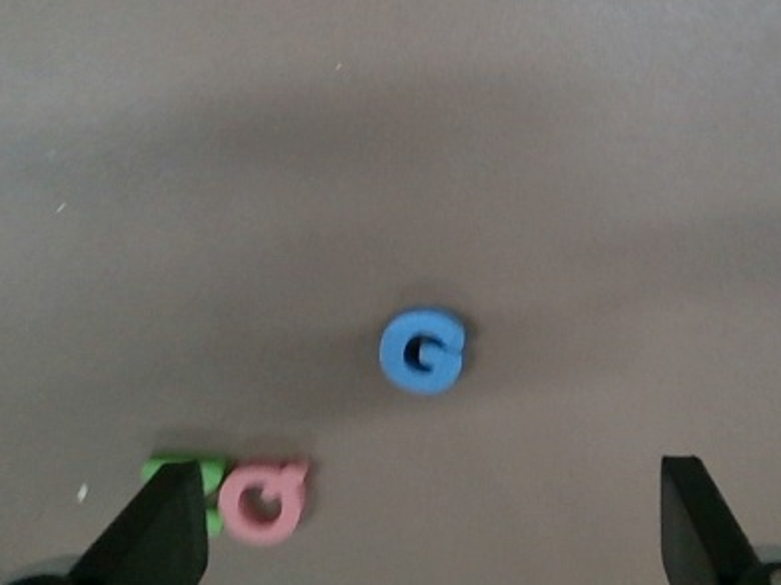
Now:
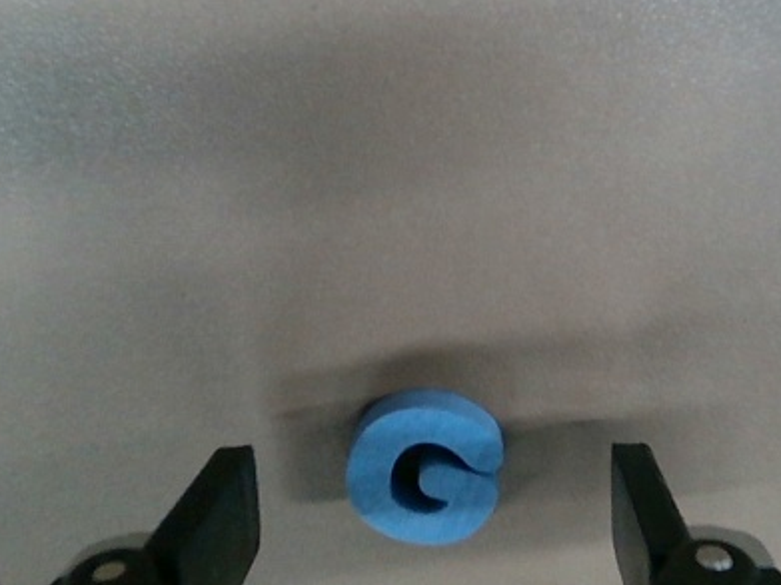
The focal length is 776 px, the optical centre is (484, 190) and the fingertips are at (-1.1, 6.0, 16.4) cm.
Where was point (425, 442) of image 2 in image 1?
[421, 334]
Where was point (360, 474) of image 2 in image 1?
[386, 352]
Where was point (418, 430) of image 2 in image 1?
[417, 327]
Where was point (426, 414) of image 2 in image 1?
[422, 318]
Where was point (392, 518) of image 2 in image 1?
[403, 377]
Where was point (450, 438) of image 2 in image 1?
[434, 332]
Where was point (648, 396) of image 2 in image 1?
[593, 307]
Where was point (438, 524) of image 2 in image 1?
[429, 380]
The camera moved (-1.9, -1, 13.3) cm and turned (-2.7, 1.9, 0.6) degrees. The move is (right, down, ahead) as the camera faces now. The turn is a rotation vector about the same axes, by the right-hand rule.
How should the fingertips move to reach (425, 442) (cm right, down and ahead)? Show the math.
Match in image 1: (421, 334)
Lens distortion: small
Without the rotation = (421, 334) rotated by (2.7, -1.9, -0.6) degrees = (397, 298)
Parallax in y = 298 - 442 = -144 px
Pixels from centre = 298 - 190 = 108 px
Depth = (focal length * move down - pixels from centre * move ahead) / parallax = (776 * (-1) - 108 * 13.3) / (-144) = (-776 - 1436.4) / (-144) = -2212.4 / (-144) = 15.4 cm
Right of the camera = (x - centre x) * depth / focal length = (425 - 484) * 15.4 / 776 = -1.2 cm
Down from the camera = (y - centre y) * depth / focal length = (442 - 190) * 15.4 / 776 = 5.0 cm
From the fingertips = (right, down, depth) - fingertips = (-1.2, 5.0, 15.4) - (-1.1, 6.0, 16.4) = (-0.1, -1.0, -1.0) cm
Between the fingers? maybe
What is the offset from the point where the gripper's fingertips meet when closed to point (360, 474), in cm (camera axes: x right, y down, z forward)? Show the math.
Match in image 1: (386, 352)
Lens distortion: small
Without the rotation = (386, 352) rotated by (2.7, -1.9, -0.6) degrees = (362, 316)
Parallax in y = 316 - 474 = -158 px
Pixels from centre = 316 - 190 = 126 px
Depth = (focal length * move down - pixels from centre * move ahead) / parallax = (776 * (-1) - 126 * 13.3) / (-158) = (-776 - 1675.8) / (-158) = -2451.8 / (-158) = 15.5 cm
Right of the camera = (x - centre x) * depth / focal length = (360 - 484) * 15.5 / 776 = -2.5 cm
Down from the camera = (y - centre y) * depth / focal length = (474 - 190) * 15.5 / 776 = 5.7 cm
From the fingertips = (right, down, depth) - fingertips = (-2.5, 5.7, 15.5) - (-1.1, 6.0, 16.4) = (-1.4, -0.3, -0.9) cm
Between the fingers? yes
